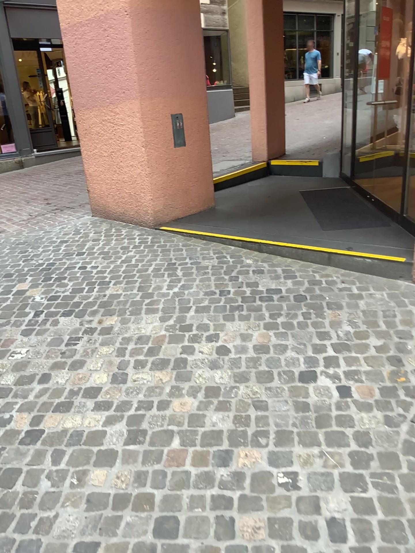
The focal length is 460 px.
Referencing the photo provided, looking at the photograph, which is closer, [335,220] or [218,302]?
[218,302]

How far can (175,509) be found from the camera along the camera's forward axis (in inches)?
66.1

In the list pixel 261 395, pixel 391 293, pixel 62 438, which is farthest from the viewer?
pixel 391 293

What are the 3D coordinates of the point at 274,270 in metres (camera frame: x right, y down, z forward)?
(0.50, 0.00, 3.37)

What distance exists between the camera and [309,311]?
2828mm

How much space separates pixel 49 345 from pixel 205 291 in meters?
1.07

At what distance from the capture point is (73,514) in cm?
170

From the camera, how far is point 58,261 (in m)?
3.88

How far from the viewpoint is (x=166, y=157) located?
4445 millimetres

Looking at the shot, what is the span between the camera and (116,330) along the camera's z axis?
2840 mm

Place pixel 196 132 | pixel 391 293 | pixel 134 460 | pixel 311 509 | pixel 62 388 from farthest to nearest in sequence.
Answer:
pixel 196 132 → pixel 391 293 → pixel 62 388 → pixel 134 460 → pixel 311 509

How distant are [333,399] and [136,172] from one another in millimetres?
3008

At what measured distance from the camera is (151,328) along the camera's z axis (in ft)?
9.28

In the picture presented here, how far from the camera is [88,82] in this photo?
14.4ft

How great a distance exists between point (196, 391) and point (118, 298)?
3.87 feet

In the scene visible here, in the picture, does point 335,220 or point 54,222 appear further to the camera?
point 54,222

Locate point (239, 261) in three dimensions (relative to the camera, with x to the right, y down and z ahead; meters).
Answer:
(0.26, -0.07, 3.56)

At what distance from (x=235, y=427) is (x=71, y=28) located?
4.04 m

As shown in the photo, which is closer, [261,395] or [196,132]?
[261,395]

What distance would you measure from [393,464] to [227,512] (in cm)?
67

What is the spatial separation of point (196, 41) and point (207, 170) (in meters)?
1.25

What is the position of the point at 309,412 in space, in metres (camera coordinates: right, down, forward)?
(0.46, 0.64, 2.05)

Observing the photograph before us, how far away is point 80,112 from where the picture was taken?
15.2 feet
